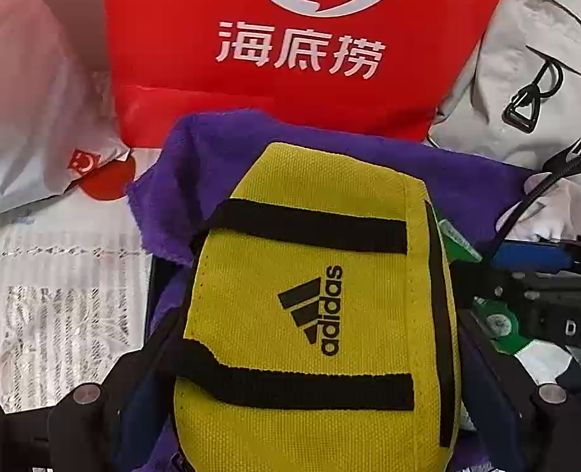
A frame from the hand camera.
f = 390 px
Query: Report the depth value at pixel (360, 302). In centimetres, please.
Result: The camera is 11 centimetres from pixel (360, 302).
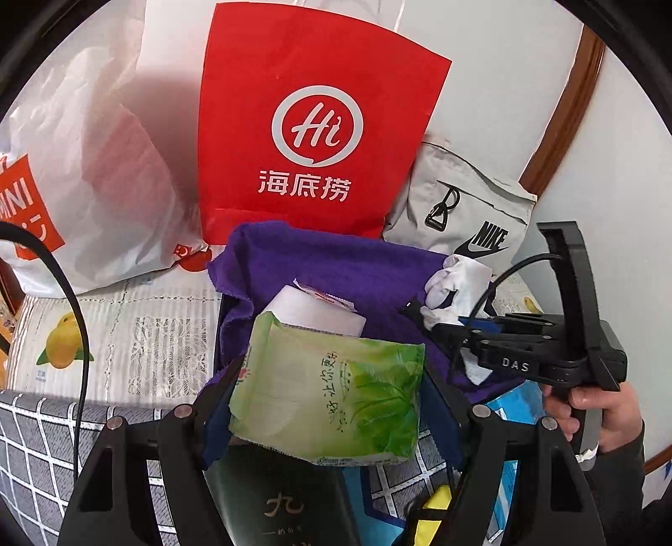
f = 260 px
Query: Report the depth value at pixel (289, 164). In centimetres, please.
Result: The camera is 23 centimetres from pixel (289, 164).
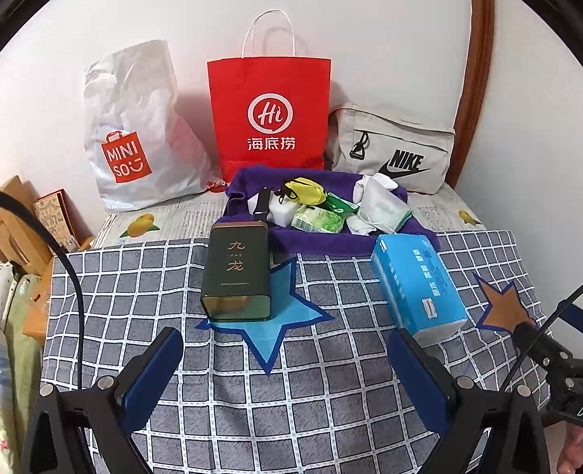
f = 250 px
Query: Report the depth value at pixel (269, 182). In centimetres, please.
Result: The camera is 51 centimetres from pixel (269, 182).
